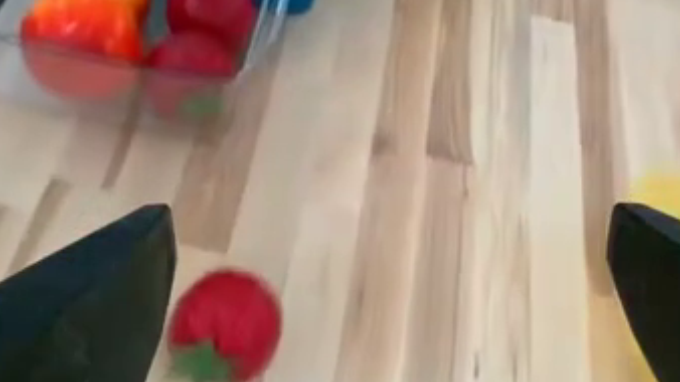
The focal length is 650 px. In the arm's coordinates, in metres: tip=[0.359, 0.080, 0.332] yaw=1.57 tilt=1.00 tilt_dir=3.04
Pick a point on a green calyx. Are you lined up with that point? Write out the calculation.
Green calyx: at (200, 364)
Going straight down, the gripper lands: below the image
Error right in the image ≈ -0.043 m
Error up in the image ≈ 0.058 m
Image right, in the arm's axes = (cos(yaw), sin(yaw)) = (cos(1.57), sin(1.57)) = (0.001, 1.000)
Image up, in the arm's axes = (-sin(yaw), cos(yaw)) = (-1.000, 0.001)
Move = error right × image right + error up × image up = -0.043 × (0.001, 1.000) + 0.058 × (-1.000, 0.001) = (-0.058, -0.043) m
Goal = tip + move = (0.359, 0.080) + (-0.058, -0.043) = (0.301, 0.037) m
Distance to move = √((-0.058)² + (-0.043)²) = 0.072 m
Lined up (within 0.02 m)? 0.072 ≥ 0.02, so no
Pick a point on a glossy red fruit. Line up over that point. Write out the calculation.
Glossy red fruit: at (224, 328)
Going straight down, the gripper lands: below the image
Error right in the image ≈ -0.031 m
Error up in the image ≈ 0.074 m
Image right, in the arm's axes = (cos(yaw), sin(yaw)) = (cos(1.57), sin(1.57)) = (0.001, 1.000)
Image up, in the arm's axes = (-sin(yaw), cos(yaw)) = (-1.000, 0.001)
Move = error right × image right + error up × image up = -0.031 × (0.001, 1.000) + 0.074 × (-1.000, 0.001) = (-0.074, -0.031) m
Goal = tip + move = (0.359, 0.080) + (-0.074, -0.031) = (0.285, 0.049) m
Distance to move = √((-0.074)² + (-0.031)²) = 0.080 m
Lined up before moving (within 0.02 m)? 0.080 ≥ 0.02, so no
